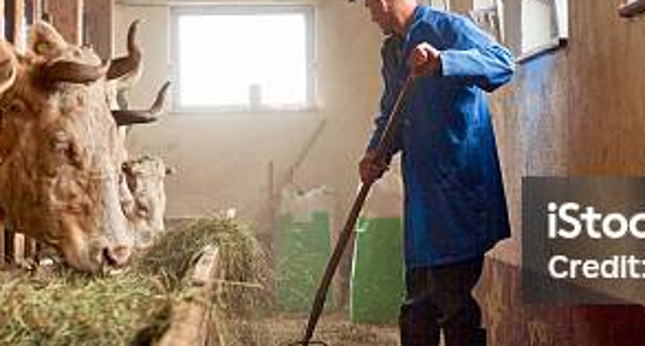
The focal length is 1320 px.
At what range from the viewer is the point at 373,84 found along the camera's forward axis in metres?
14.0

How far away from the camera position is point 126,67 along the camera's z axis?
21.8 ft

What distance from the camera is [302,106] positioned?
14.1m

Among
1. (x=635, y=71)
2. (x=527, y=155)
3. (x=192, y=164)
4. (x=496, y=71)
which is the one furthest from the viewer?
(x=192, y=164)

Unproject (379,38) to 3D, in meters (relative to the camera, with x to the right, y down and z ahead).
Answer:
(0.62, -1.44, 14.09)

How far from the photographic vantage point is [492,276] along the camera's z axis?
8.42m

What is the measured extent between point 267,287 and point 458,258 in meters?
2.97

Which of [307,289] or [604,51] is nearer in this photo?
[604,51]

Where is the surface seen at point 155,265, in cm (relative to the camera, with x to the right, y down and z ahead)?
(-92, 51, 734)

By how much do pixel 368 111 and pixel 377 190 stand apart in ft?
11.7

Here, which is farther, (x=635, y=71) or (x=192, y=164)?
(x=192, y=164)

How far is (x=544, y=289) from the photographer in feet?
21.3

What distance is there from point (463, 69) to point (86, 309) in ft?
9.81

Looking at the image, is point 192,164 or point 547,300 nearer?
point 547,300

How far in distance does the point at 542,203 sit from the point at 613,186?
1368 mm

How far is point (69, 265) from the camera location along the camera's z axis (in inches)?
213

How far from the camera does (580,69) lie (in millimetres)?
5973

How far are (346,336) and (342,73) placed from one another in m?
5.28

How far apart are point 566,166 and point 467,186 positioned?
482 millimetres

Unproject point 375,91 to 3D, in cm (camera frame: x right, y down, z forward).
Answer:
(56, -87, 1398)

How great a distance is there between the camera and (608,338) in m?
5.38

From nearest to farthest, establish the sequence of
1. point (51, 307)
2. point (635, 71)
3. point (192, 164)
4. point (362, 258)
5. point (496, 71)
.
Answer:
point (51, 307) → point (635, 71) → point (496, 71) → point (362, 258) → point (192, 164)

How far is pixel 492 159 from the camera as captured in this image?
6.39 metres
